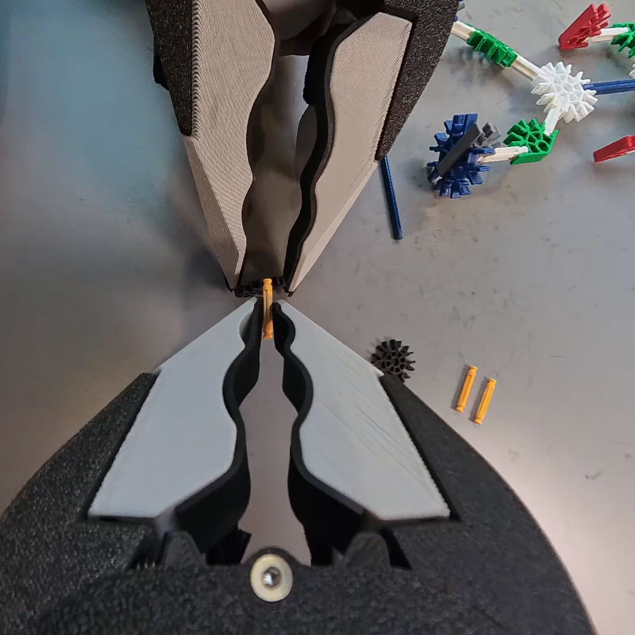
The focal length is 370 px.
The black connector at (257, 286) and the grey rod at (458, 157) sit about 4.7 in from each other.
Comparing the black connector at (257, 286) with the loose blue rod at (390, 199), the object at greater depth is the loose blue rod.
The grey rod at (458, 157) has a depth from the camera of 7.7 in.
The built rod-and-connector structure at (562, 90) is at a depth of 9.5 in.
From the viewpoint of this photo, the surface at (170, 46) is 4.2 in away.
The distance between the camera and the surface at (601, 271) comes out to 9.9 in.
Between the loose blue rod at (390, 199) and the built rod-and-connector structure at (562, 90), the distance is 5.0 in.
